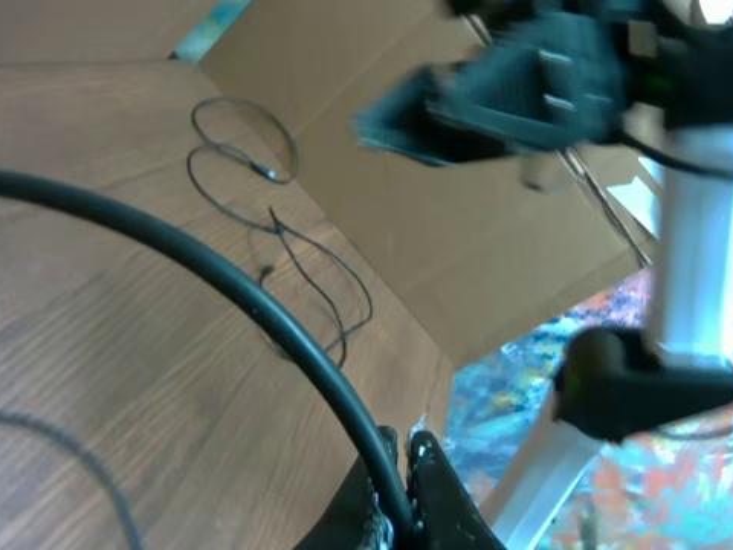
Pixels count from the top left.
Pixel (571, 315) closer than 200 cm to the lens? Yes.
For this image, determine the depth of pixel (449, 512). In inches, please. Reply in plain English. Relative to the camera, pixel (449, 512) sits at a depth of 2.4 in.
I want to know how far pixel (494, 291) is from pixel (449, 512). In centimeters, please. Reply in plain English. Measured in 3D, the distance from pixel (494, 291) to pixel (449, 512) is 95.8 cm.
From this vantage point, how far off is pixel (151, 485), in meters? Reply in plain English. The range from the camera to pixel (151, 485) is 0.462 m.
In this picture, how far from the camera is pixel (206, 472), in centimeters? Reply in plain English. The distance from the camera to pixel (206, 472) is 50.8 cm.
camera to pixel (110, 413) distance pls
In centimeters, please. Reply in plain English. Measured from the camera, pixel (110, 413) is 47.1 cm away.
